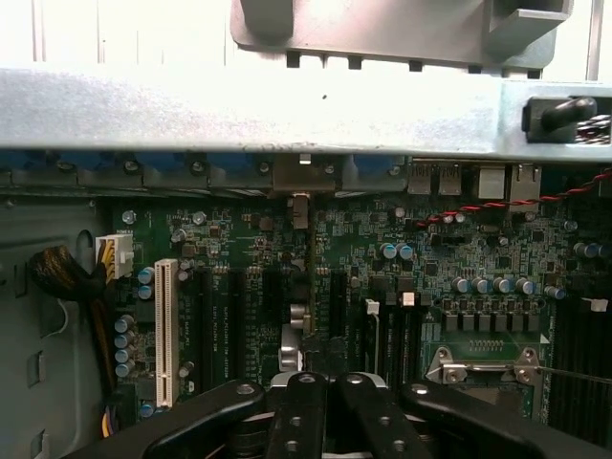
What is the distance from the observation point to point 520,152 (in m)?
0.08

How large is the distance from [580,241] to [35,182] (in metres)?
0.28

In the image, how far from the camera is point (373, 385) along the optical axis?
10.6 cm

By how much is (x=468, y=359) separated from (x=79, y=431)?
232 mm

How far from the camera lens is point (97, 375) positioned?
0.730ft

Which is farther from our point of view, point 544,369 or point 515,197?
point 544,369

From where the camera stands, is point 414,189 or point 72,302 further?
point 414,189

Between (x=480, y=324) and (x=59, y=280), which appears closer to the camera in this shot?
(x=59, y=280)

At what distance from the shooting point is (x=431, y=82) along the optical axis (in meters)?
0.08

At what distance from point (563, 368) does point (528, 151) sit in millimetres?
224

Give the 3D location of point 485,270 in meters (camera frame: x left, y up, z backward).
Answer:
(-0.112, -0.022, -0.234)

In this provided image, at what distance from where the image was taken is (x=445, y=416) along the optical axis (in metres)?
0.09

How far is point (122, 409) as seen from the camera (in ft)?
0.70

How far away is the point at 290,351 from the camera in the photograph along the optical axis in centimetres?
17.1

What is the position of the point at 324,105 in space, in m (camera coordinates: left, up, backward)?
(-0.004, 0.026, -0.076)

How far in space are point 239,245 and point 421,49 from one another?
17.0cm

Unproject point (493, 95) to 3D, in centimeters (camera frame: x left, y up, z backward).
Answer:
(-3.9, 2.9, -7.7)

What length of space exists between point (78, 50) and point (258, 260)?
0.573 ft

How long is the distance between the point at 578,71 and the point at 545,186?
0.09 metres

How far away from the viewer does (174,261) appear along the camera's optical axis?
22.0 cm

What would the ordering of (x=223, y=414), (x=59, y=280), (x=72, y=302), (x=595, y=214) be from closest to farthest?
1. (x=223, y=414)
2. (x=59, y=280)
3. (x=72, y=302)
4. (x=595, y=214)

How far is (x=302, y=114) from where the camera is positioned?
76 mm

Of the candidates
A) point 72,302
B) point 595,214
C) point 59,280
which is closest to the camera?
point 59,280
